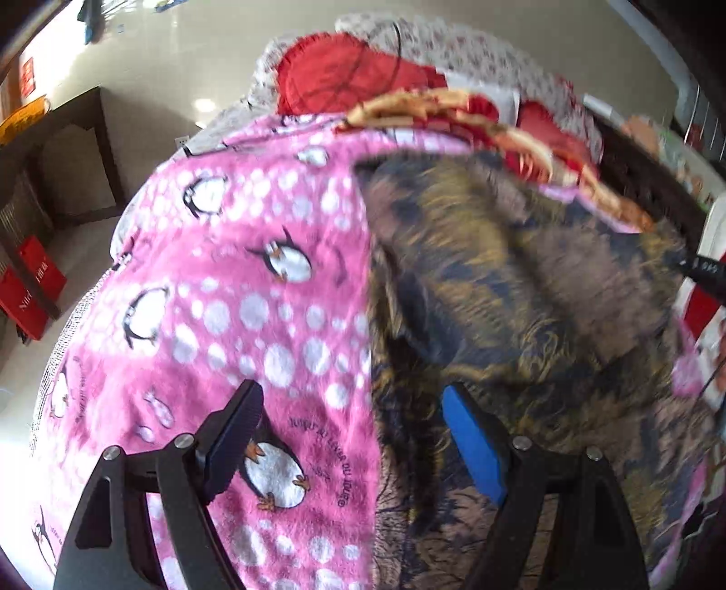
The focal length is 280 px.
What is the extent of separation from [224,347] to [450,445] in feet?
0.47

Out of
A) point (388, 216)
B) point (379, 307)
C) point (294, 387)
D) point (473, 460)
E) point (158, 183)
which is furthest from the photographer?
point (158, 183)

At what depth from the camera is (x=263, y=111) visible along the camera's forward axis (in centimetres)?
57.9

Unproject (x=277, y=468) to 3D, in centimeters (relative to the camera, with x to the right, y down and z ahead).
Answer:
(-3.8, 8.3, 12.5)

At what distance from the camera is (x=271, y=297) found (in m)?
0.17

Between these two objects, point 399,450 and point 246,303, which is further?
point 246,303

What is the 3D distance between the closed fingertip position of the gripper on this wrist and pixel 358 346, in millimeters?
43

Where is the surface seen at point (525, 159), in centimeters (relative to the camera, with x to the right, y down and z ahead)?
(24.0, -20.8, 28.6)

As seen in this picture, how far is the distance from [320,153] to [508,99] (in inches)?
30.09

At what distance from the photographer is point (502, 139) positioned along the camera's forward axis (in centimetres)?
30.3

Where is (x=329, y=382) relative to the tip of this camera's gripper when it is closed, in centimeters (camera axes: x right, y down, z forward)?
(-1.2, 0.7, 2.8)

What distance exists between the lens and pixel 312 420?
14.5 centimetres

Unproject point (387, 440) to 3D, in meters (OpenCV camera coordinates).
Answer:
(0.019, 0.068, 0.132)

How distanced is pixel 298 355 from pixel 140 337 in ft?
0.35

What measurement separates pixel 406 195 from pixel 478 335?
0.378 ft

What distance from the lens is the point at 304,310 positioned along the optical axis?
175 millimetres

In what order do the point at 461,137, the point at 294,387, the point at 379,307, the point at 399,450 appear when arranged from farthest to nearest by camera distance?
the point at 461,137 > the point at 379,307 > the point at 294,387 > the point at 399,450

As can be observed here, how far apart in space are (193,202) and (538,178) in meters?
0.43

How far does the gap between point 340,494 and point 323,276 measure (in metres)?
0.14

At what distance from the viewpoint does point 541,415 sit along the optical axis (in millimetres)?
139

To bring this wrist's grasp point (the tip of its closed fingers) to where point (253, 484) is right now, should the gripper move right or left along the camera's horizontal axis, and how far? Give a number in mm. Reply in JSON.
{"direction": "left", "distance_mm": 50}

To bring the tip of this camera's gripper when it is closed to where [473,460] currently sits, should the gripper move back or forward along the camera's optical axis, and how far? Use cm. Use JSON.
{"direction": "back", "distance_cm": 5.9}

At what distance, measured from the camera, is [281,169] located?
23.2 centimetres

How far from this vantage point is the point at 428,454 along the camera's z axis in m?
0.14

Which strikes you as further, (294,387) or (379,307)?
(379,307)

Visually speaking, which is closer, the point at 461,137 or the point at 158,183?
the point at 158,183

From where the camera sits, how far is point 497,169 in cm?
24.6
